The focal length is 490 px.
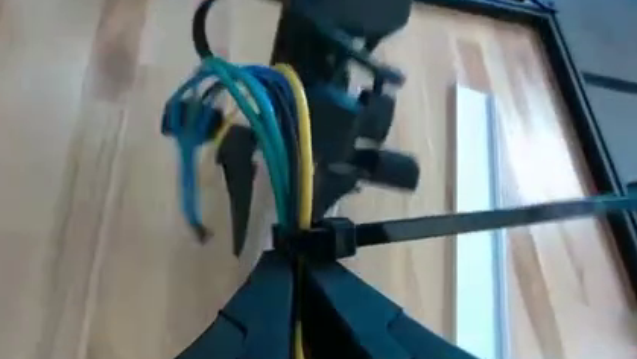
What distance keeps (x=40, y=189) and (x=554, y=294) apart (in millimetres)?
481

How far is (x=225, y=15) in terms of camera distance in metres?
0.532

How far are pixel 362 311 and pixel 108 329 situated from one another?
1.090ft

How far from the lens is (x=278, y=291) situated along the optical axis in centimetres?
8.1

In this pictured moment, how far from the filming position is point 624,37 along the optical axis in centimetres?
235.6

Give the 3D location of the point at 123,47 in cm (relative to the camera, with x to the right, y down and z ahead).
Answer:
(-19.2, -13.0, 47.0)

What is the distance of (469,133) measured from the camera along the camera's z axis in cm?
57.0

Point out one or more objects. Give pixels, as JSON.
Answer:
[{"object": "ziptie", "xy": [491, 218]}, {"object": "cables", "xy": [271, 133]}]

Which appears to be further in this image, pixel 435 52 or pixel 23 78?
pixel 435 52

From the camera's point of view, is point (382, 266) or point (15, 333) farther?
point (382, 266)

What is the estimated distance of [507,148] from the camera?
57.8 centimetres

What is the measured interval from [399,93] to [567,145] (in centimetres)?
21.5

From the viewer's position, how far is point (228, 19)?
1.742ft

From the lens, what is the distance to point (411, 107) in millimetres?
559

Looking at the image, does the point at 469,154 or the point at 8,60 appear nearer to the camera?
the point at 8,60

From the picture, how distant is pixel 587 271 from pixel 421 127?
22.2 cm

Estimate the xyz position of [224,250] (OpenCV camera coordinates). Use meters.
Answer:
(-0.080, 0.060, 0.408)

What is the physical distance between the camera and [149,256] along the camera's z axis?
1.260 feet
